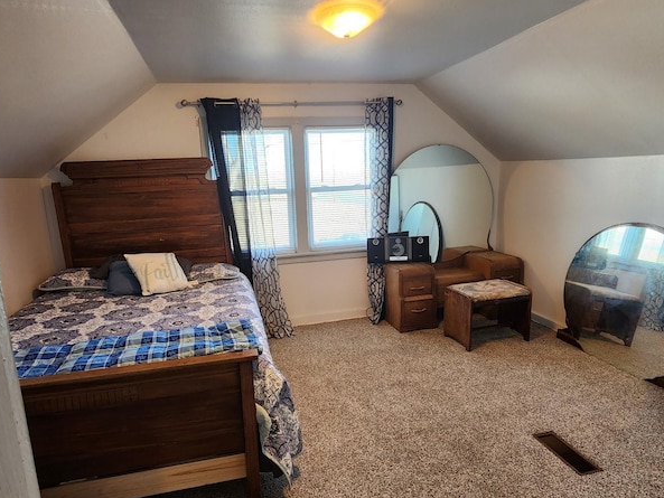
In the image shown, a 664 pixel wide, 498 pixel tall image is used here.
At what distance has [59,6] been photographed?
1.48 metres

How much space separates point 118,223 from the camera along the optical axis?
3.08 m

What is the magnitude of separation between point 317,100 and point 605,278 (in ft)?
8.88

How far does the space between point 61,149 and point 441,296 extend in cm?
335

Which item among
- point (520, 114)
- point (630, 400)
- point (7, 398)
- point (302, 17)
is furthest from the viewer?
point (520, 114)

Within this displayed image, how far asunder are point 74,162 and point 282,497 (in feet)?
9.17

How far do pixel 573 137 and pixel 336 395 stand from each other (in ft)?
8.37

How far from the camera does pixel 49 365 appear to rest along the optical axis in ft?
4.91

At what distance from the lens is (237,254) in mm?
3388

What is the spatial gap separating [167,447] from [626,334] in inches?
119

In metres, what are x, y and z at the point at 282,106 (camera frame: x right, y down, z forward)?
(-0.43, -1.24, 3.38)

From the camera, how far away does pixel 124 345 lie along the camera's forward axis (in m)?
1.65

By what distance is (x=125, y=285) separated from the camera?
2.75 metres

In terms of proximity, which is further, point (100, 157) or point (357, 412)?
point (100, 157)

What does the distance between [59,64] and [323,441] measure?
2.34 metres

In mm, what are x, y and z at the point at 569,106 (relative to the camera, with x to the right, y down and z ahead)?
(1610, -965, 2671)

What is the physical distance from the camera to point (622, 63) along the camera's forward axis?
2.11 metres

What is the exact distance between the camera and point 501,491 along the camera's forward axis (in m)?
1.75

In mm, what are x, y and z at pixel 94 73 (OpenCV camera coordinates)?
(-1355, -1002, 2183)

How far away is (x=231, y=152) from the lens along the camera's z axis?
3.26 meters

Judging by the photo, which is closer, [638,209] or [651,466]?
[651,466]

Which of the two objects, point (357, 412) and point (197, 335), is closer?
point (197, 335)

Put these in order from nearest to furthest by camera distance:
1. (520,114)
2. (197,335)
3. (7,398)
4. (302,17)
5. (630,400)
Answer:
(7,398) → (197,335) → (302,17) → (630,400) → (520,114)
